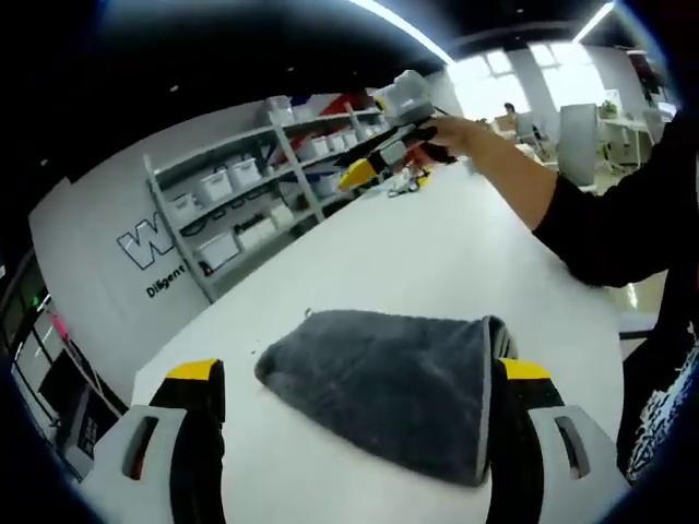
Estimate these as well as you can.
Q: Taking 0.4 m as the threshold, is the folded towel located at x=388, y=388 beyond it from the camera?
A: Nope.
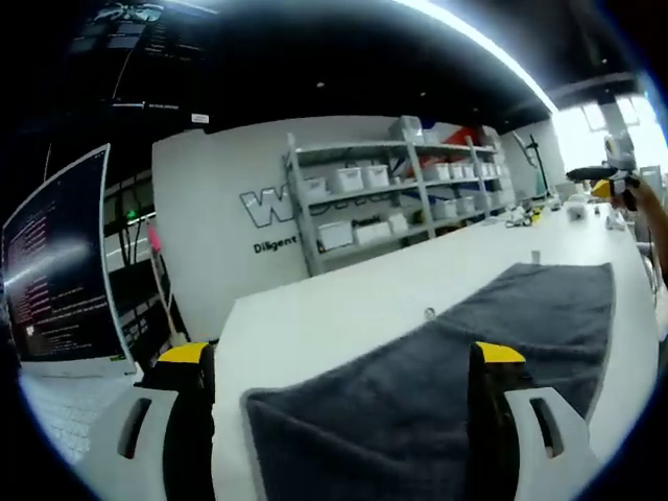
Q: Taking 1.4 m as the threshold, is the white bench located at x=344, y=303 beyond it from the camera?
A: Nope.
